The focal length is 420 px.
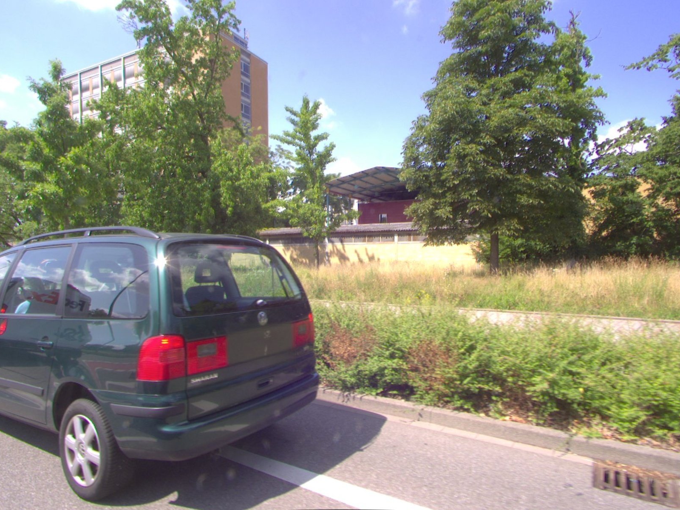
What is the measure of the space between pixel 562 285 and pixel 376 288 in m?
5.16

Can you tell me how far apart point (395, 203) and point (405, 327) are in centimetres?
4878

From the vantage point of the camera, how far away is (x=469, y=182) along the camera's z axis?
14363 mm

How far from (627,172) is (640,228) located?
537 centimetres

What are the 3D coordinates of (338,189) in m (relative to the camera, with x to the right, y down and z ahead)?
(-0.26, -7.66, 50.86)

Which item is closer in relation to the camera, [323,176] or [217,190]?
[323,176]

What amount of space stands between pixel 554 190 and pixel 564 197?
2.57ft

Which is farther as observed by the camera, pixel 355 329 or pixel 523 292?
pixel 523 292

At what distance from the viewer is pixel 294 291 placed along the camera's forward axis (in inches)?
142

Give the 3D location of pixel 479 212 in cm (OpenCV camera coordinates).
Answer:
(520, -152, 1564)

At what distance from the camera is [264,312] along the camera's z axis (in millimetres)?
3015

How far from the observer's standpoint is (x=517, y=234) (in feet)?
50.8

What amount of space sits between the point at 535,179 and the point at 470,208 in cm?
293

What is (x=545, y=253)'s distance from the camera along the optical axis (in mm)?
20666

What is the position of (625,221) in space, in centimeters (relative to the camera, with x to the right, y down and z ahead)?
(1491, -170, 2184)

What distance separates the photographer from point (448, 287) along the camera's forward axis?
1193 cm

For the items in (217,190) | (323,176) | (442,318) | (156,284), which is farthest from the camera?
(217,190)

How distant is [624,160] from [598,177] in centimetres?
244

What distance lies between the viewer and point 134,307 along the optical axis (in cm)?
334

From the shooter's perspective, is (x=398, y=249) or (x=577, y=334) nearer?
(x=577, y=334)

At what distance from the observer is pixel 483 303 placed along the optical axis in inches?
413

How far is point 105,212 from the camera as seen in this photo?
21.3 meters

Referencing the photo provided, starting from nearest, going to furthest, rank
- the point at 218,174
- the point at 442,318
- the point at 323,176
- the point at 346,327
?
the point at 442,318 < the point at 346,327 < the point at 323,176 < the point at 218,174
